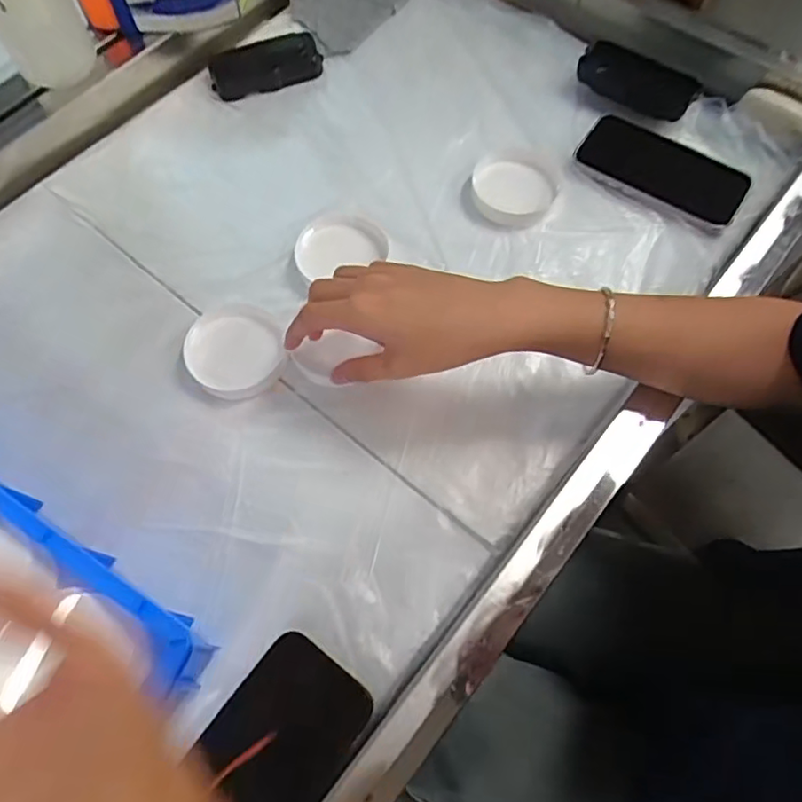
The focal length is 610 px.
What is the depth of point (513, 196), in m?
0.54
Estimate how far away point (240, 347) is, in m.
0.48
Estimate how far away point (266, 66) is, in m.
0.60
